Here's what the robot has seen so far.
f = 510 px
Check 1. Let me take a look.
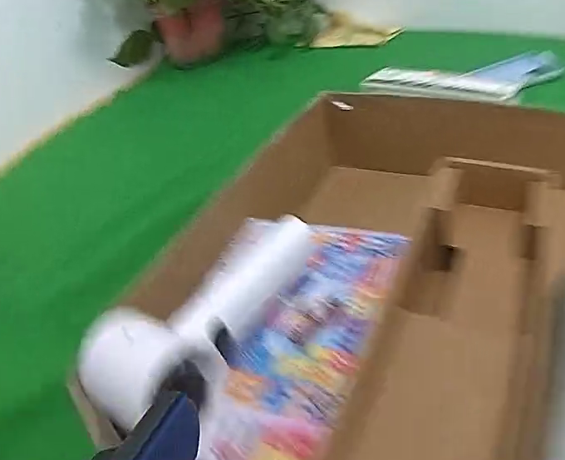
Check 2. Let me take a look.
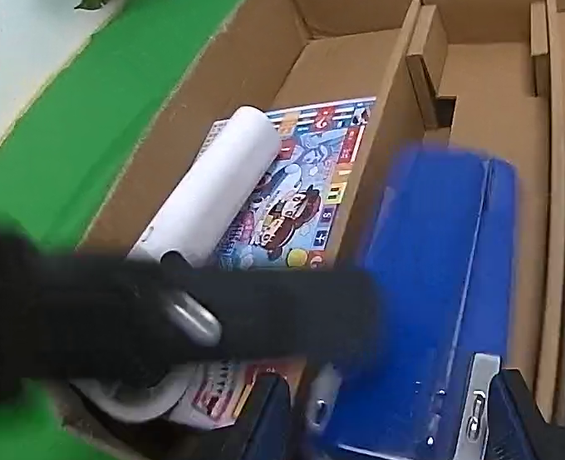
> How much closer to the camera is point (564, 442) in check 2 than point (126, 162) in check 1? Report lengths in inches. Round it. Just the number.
21
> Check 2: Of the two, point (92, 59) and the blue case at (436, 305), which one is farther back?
point (92, 59)
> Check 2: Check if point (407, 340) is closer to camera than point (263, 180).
yes
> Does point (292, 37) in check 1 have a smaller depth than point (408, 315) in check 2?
no
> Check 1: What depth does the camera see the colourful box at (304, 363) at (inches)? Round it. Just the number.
10
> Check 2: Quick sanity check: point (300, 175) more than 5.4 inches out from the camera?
yes
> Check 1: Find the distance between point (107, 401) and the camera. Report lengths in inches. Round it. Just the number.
9
